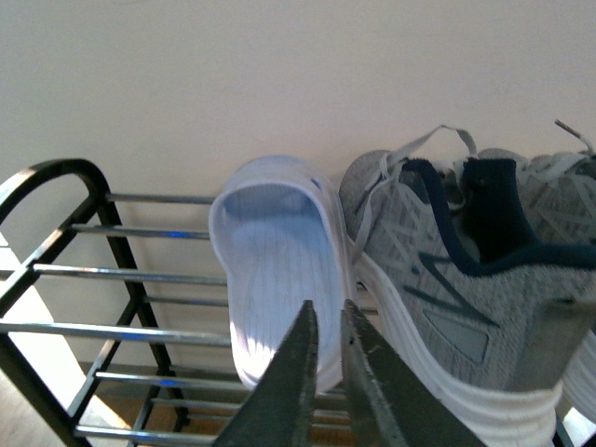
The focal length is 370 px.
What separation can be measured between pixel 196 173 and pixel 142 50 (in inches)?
4.85

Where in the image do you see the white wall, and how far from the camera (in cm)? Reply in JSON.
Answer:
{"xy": [279, 75], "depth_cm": 32.6}

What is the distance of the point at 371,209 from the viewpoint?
8.39 inches

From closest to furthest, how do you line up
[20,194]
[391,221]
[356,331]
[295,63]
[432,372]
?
[356,331]
[432,372]
[391,221]
[20,194]
[295,63]

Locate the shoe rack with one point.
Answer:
(84, 278)

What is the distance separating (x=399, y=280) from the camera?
183 millimetres

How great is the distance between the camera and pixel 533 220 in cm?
21.1

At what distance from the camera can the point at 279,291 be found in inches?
8.52

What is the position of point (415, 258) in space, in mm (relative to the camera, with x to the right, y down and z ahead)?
(55, 14, 174)

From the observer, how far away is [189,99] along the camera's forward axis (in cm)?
34.3

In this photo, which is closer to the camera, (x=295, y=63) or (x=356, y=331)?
(x=356, y=331)

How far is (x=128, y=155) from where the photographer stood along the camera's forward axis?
0.381 m

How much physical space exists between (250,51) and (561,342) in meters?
0.299

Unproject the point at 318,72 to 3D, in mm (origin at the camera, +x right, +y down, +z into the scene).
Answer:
(18, -135, 322)

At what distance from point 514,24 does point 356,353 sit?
0.328 metres

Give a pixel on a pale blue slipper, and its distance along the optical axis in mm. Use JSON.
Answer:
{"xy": [279, 278], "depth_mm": 225}

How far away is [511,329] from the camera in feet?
0.419

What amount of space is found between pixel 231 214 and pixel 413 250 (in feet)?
0.448

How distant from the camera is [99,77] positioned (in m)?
0.336

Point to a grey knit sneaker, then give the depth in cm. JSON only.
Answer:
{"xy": [437, 278], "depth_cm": 15.8}

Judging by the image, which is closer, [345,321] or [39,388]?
[345,321]
